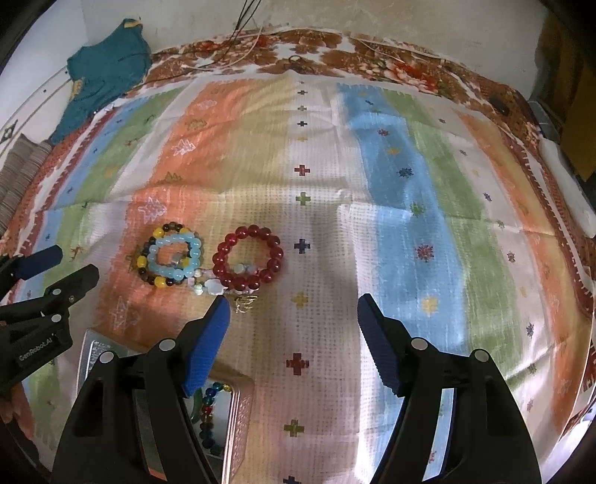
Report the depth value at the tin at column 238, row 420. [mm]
Looks like 140 mm.

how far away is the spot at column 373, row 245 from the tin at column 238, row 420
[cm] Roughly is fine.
About 21 cm apart.

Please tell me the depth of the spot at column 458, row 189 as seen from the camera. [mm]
283 mm from the camera.

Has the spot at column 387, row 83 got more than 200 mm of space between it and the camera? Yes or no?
Yes.

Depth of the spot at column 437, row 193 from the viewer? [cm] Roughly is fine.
I'd say 27 cm.

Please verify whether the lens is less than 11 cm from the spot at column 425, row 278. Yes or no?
No.

